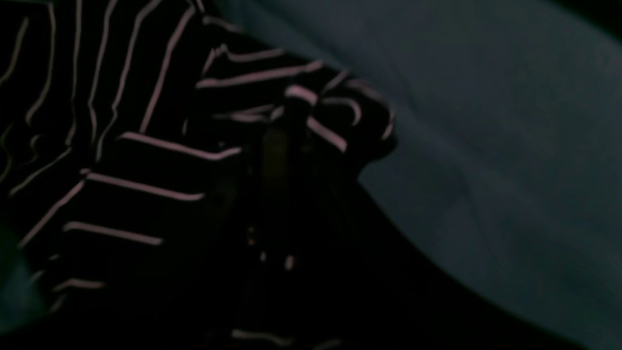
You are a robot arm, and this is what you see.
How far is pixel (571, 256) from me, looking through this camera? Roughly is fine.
234 mm
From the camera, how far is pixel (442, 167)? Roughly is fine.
248 mm
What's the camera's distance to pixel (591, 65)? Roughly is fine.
262 mm
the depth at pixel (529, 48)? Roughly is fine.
266 mm
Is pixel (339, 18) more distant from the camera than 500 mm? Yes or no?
no
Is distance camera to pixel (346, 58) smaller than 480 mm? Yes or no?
yes
